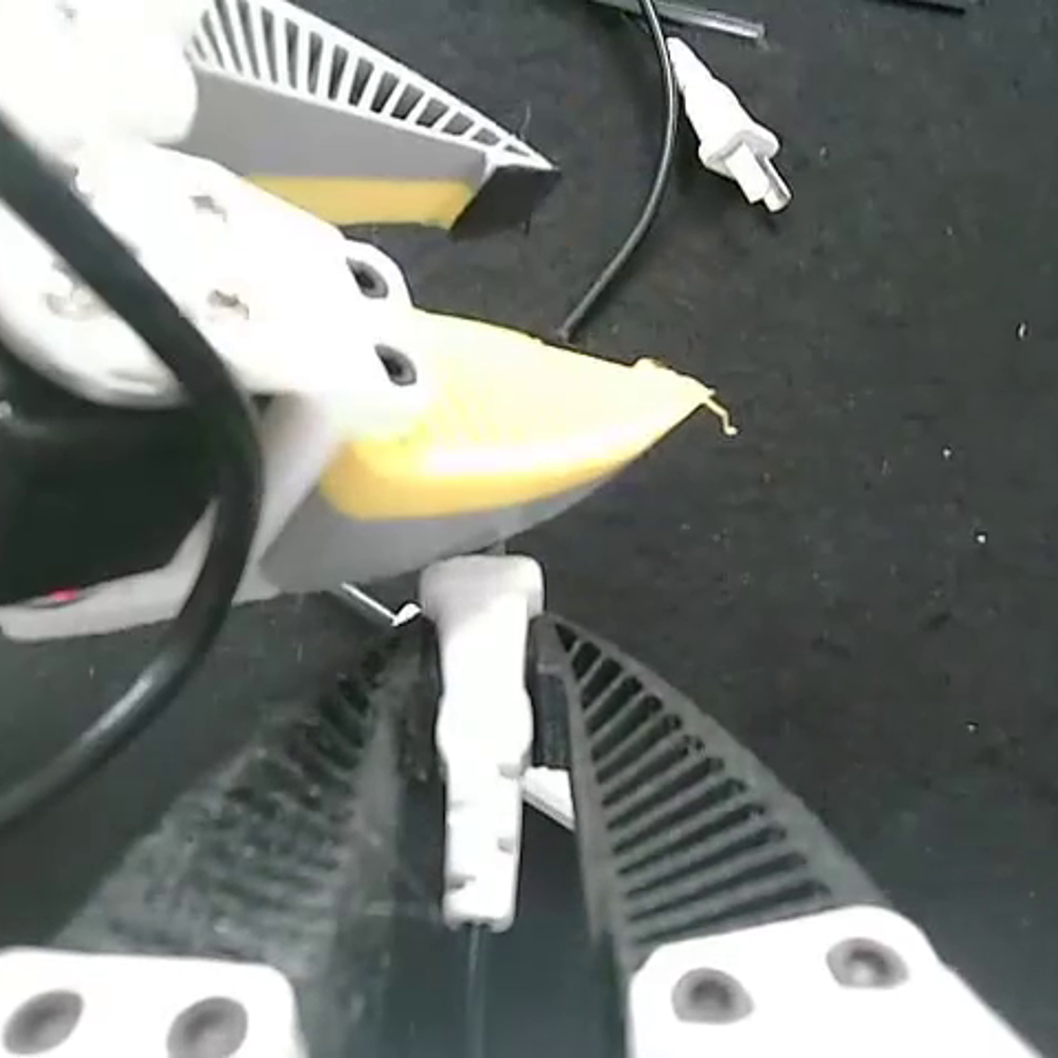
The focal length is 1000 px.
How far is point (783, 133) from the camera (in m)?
0.274
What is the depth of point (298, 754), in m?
0.099
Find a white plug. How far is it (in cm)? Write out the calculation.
Location: (735, 144)
Edge pixels: (699, 149), (742, 108)
Size in pixels = sqrt((742 - 699)^2 + (149 - 108)^2) = 59 px
Real size ≈ 1.5 cm
Distance from the camera = focal length * real size / size in pixels = 1000 * 1.5 / 59 = 25.4 cm
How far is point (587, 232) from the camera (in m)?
0.253
